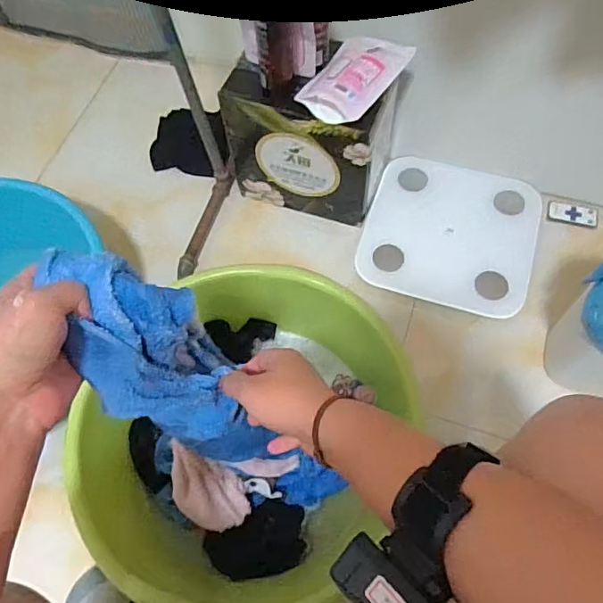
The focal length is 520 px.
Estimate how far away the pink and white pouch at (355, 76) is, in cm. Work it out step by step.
Endpoints: (389, 41), (317, 118)
Real span ~ 15.9 cm
Span in pixels = sqrt((389 - 317)**2 + (118 - 41)**2) = 105 px
Distance from the camera = focal length * real span / span in pixels = 520 * 15.9 / 105 = 78.7 cm
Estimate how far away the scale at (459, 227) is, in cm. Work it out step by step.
Endpoints: (364, 219), (534, 261)
Real span ~ 31.7 cm
Span in pixels = sqrt((534 - 364)**2 + (261 - 219)**2) = 175 px
Distance from the camera = focal length * real span / span in pixels = 520 * 31.7 / 175 = 94.2 cm
